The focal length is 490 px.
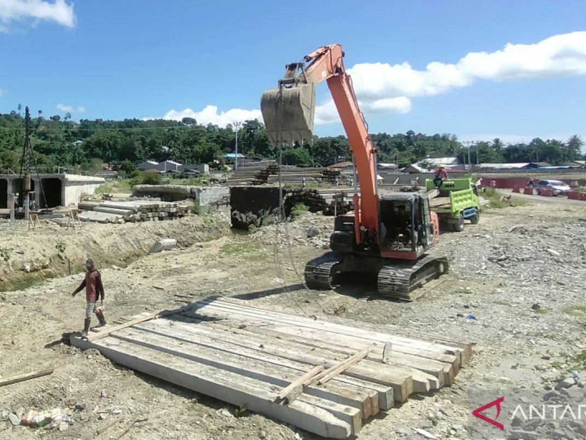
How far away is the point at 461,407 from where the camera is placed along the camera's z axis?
4931 millimetres

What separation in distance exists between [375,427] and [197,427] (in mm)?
1672

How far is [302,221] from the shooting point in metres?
19.0

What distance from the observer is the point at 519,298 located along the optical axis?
9.05 meters

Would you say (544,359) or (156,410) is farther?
(544,359)

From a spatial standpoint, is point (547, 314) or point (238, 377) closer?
point (238, 377)

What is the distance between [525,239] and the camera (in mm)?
13184

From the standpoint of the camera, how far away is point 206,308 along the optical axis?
7897 mm

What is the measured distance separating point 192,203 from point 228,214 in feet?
6.91

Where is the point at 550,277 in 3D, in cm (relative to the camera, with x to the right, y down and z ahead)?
(544, 121, 1028)

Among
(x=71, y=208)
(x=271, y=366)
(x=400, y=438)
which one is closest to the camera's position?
(x=400, y=438)

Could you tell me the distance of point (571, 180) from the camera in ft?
144

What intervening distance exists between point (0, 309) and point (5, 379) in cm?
404

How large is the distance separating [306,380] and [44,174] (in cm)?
3269

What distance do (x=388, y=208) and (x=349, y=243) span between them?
106cm

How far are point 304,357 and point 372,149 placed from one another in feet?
17.0

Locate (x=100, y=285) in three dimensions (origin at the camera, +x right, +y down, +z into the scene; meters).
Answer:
(-2.71, 0.92, 6.87)

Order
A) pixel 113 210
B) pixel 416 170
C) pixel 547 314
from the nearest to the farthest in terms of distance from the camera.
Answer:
1. pixel 547 314
2. pixel 113 210
3. pixel 416 170

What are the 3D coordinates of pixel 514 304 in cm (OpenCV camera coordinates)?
(396, 151, 870)

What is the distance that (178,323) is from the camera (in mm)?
7116

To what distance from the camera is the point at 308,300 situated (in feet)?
31.3

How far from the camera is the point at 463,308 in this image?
8.57 meters
